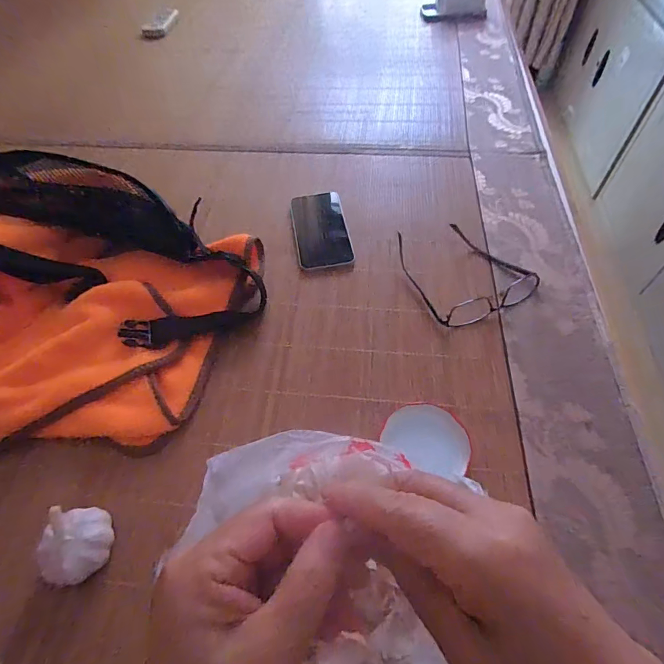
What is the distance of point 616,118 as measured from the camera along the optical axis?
3.991 feet

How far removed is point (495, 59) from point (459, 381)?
2.533 feet

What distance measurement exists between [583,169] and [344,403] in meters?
1.373

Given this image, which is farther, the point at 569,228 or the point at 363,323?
the point at 569,228

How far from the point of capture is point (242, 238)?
517 millimetres

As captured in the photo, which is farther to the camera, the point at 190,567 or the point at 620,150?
the point at 620,150

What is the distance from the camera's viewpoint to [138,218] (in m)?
0.512

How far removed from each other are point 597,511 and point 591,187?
1282mm

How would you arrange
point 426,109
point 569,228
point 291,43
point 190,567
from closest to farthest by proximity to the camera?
1. point 190,567
2. point 569,228
3. point 426,109
4. point 291,43

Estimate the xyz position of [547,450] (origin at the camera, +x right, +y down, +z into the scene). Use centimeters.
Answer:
(20.0, 11.0, 38.2)

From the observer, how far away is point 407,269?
1.691 ft

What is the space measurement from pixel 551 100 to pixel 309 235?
1.575 m

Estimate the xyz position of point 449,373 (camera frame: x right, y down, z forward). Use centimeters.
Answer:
(12.4, 4.4, 43.3)

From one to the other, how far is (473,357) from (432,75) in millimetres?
674

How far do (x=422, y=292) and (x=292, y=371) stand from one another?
182 millimetres

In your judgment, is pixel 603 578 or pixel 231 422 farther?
pixel 231 422

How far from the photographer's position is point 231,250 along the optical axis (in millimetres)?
513

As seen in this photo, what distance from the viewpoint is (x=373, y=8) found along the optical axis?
1.076 m

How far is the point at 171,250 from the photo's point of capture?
0.506 meters

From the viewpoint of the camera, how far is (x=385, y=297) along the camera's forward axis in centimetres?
49.3

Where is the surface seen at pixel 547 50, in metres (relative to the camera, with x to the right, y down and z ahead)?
(0.843, -1.105, 1.615)

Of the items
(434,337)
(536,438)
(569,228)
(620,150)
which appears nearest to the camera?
(536,438)

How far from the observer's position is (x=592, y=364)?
42.9 centimetres
